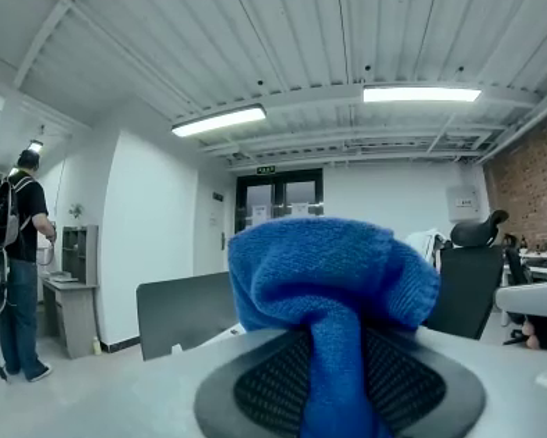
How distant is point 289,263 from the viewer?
9.1 centimetres

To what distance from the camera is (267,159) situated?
411.6 cm

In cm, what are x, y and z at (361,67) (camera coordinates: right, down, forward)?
(83.7, -161.0, 176.8)

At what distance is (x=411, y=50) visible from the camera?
4.579 ft

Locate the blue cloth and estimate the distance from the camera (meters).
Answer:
(325, 327), 0.088 meters

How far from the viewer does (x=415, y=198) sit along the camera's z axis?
3.198 m

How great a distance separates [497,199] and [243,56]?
13.937 feet

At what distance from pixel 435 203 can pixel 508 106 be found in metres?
2.045

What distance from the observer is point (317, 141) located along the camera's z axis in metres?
3.073

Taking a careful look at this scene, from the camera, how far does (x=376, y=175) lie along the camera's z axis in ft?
11.689

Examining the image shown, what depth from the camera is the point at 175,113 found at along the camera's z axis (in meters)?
2.768

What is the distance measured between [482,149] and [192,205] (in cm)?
511.2

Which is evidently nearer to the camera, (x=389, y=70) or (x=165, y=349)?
(x=165, y=349)

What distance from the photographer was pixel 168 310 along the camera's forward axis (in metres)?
0.578

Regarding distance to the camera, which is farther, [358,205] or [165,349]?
[358,205]

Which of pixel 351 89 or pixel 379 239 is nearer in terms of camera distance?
pixel 379 239

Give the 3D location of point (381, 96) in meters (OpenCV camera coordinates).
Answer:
(0.972, -1.196, 1.648)

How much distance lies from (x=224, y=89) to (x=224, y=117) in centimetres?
50.1
